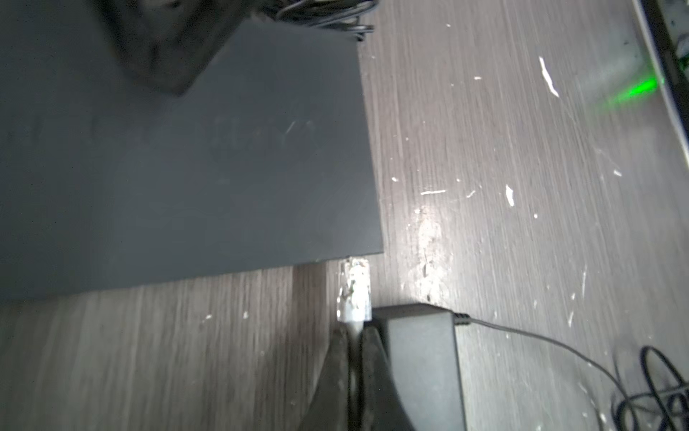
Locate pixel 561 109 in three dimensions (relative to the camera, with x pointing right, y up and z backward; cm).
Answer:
(16.6, 7.2, -19.2)

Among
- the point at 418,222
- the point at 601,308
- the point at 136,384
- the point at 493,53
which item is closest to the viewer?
the point at 136,384

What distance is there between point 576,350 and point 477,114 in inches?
5.96

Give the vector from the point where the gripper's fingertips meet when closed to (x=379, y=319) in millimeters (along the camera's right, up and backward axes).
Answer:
(11, 8, -4)

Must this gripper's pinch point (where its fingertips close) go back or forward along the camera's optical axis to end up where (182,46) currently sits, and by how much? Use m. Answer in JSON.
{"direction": "back", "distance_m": 0.029}

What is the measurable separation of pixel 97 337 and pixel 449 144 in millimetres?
190

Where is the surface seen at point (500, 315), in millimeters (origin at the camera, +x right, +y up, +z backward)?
(85, -59, -139)

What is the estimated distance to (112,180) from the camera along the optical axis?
8.4 centimetres

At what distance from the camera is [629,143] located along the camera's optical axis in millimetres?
206

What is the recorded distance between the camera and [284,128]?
106mm

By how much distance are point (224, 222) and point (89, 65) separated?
2.87 inches

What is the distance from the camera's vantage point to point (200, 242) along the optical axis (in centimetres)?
8.6

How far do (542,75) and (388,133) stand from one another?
0.15 metres

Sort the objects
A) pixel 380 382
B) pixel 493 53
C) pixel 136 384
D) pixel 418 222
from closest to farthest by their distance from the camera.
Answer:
pixel 380 382
pixel 136 384
pixel 418 222
pixel 493 53

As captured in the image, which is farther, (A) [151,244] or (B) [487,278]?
(B) [487,278]

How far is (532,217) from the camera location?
0.525ft

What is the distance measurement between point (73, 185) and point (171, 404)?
0.08 metres

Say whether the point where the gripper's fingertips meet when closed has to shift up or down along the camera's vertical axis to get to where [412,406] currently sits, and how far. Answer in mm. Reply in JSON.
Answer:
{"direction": "down", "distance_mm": 20}

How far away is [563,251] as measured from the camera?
161 millimetres

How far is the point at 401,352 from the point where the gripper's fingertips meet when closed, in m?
0.02

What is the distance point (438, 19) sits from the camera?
17.7 cm

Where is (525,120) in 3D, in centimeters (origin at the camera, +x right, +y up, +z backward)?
(12.7, 5.9, -17.8)

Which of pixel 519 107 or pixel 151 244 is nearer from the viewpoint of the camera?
pixel 151 244

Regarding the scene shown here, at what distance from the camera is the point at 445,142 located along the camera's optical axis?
0.15 metres

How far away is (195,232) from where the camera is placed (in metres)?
0.09

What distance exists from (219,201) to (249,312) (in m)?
0.05

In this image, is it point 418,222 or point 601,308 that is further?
point 601,308
